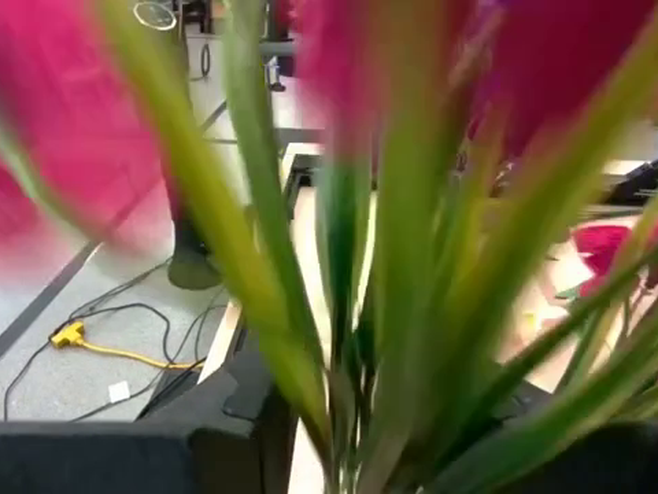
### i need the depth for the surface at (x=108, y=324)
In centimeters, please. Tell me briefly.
From the viewpoint of this photo, the surface at (x=108, y=324) is 159.3 cm away.

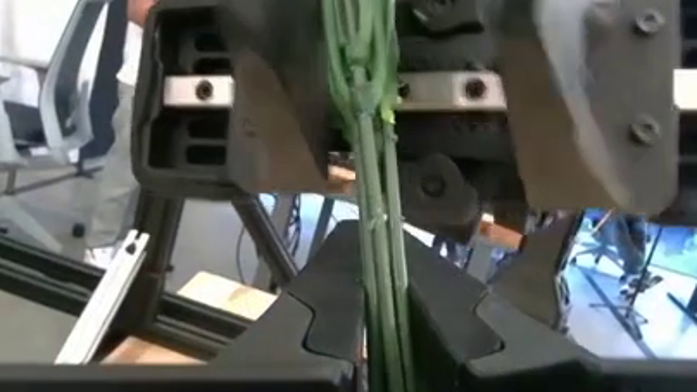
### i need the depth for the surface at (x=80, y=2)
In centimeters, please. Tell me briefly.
From the viewpoint of this photo, the surface at (x=80, y=2) is 197.6 cm away.

